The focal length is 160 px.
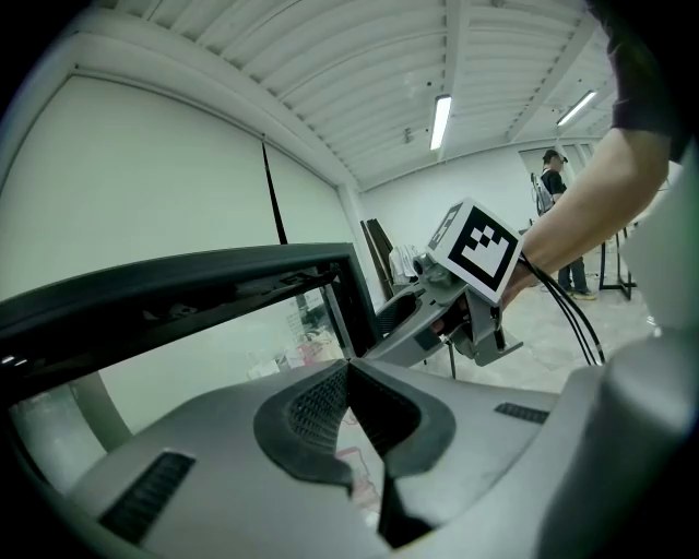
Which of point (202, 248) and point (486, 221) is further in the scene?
point (202, 248)

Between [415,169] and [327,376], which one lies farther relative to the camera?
[415,169]

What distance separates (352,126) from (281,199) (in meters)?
1.546

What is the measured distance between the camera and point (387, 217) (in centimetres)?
342.1

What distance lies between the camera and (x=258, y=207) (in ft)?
3.714

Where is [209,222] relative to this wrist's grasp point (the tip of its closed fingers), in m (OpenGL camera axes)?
(-0.808, 0.380, -0.645)

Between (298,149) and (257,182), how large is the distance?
0.902m

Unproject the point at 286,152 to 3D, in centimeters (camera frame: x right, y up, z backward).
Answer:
(-70.6, 145.1, -154.9)

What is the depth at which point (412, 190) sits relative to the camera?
3149 millimetres

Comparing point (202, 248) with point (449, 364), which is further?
point (449, 364)

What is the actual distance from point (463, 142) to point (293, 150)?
3361mm

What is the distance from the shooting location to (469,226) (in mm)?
108

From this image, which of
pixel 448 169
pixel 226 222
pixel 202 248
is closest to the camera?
pixel 202 248

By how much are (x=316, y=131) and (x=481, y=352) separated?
2602 millimetres

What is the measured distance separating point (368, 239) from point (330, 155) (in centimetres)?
154.4

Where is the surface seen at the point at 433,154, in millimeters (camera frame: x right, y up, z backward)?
(1775, 2622, -2758)

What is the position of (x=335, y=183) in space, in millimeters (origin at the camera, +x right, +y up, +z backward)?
(-228, 1711, -2722)

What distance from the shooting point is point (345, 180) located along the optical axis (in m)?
2.770

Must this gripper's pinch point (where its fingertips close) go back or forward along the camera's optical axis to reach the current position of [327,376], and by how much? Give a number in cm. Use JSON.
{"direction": "back", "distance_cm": 2.5}

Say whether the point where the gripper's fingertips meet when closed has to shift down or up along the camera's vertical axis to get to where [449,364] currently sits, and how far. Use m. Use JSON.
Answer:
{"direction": "down", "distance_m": 0.662}

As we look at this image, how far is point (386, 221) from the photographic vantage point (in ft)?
11.288

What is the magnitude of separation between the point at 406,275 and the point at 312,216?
1638mm

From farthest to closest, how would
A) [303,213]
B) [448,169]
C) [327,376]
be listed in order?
1. [448,169]
2. [303,213]
3. [327,376]

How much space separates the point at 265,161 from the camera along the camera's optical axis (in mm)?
1243

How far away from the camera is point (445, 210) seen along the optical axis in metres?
2.988

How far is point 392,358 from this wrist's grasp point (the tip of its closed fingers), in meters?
0.043

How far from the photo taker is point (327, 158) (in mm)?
2107
